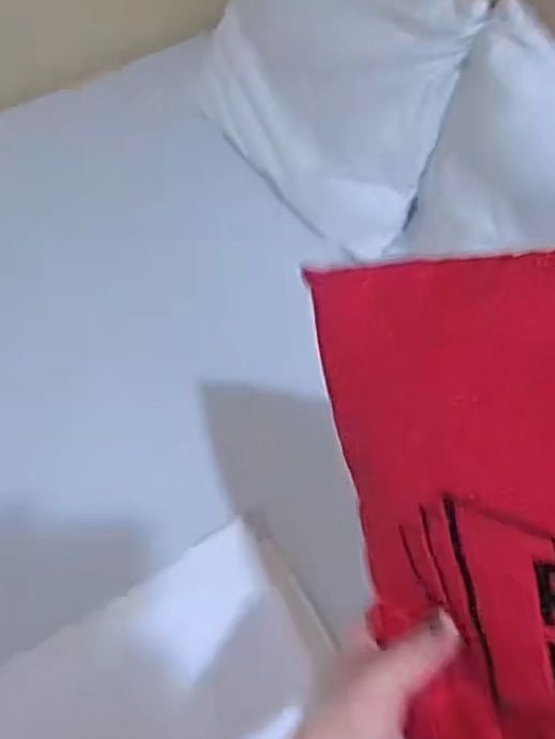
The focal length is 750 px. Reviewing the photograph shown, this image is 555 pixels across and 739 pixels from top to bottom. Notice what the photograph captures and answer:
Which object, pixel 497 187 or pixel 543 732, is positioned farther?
pixel 497 187

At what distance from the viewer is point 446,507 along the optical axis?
0.350 metres

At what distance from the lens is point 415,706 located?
40.8 centimetres

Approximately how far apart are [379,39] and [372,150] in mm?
143

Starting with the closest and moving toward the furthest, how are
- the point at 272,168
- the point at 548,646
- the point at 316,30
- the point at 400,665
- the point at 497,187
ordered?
the point at 548,646 < the point at 400,665 < the point at 497,187 < the point at 316,30 < the point at 272,168

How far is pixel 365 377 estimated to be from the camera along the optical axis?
0.389m

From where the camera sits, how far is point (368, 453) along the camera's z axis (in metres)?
0.398

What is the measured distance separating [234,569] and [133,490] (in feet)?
0.483

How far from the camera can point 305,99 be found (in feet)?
3.462

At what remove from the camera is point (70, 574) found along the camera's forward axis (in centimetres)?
84.0

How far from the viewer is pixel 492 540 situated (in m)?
0.334

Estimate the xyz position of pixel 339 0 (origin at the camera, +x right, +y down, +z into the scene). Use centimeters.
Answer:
(8.3, -49.6, 96.5)

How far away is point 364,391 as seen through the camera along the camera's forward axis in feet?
1.281

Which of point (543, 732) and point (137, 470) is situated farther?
point (137, 470)

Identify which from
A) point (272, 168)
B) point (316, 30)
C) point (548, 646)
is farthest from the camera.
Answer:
point (272, 168)

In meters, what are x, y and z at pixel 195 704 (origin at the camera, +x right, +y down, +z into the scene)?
(-0.083, 0.341, 0.816)

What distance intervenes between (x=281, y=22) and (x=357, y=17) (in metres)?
0.165

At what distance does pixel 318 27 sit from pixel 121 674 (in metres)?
0.842

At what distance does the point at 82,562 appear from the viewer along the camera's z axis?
0.846 metres

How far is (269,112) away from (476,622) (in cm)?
91.3

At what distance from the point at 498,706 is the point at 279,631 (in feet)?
1.637

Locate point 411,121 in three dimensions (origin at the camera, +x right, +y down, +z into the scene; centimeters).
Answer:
(17.0, -31.4, 92.2)
